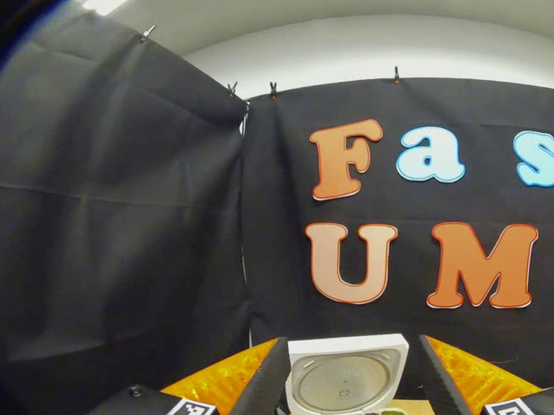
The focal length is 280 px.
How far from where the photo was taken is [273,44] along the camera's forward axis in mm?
1286

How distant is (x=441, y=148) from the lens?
73.9 cm

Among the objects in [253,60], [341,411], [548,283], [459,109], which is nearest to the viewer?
[341,411]

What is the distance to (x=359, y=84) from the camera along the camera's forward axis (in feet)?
3.09

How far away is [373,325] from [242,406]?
31.41 inches

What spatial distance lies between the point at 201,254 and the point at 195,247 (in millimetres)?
36

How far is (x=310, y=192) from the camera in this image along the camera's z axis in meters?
0.92

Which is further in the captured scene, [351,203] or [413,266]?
[351,203]

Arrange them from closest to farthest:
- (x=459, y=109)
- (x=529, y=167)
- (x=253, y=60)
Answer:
1. (x=529, y=167)
2. (x=459, y=109)
3. (x=253, y=60)

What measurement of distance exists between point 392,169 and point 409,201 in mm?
134

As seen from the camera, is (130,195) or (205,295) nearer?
(130,195)

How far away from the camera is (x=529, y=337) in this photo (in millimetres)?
465

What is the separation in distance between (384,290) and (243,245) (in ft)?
1.78

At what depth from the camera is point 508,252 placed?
567mm

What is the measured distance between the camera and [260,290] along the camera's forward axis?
0.95 meters

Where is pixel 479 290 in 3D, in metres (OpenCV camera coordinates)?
(0.583, 0.279, 0.592)

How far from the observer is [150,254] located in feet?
2.20

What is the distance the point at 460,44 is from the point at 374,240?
1.32m

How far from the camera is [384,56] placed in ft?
3.32

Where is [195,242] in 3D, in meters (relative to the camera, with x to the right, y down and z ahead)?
(-0.263, 0.116, 0.823)

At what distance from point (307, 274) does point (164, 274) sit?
47.0cm

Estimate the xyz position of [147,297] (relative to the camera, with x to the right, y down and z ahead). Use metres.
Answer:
(-0.362, 0.253, 0.629)

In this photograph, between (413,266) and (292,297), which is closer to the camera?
(413,266)
